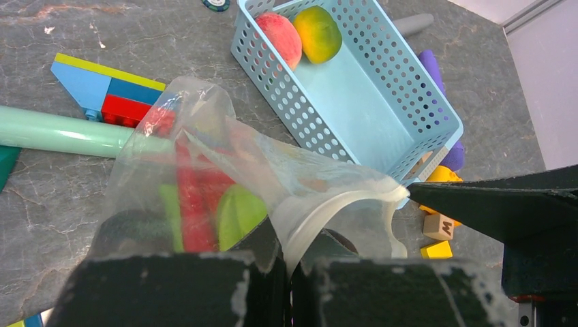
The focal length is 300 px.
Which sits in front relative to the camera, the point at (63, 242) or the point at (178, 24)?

the point at (63, 242)

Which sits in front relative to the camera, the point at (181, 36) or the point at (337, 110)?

the point at (181, 36)

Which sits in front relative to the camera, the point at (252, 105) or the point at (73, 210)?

the point at (73, 210)

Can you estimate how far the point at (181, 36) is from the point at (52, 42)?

roughly 130 millimetres

